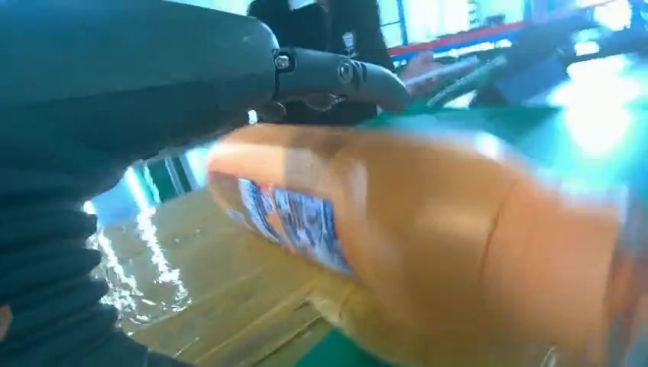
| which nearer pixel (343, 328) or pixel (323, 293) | pixel (343, 328) |
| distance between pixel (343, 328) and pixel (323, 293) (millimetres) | 31 |
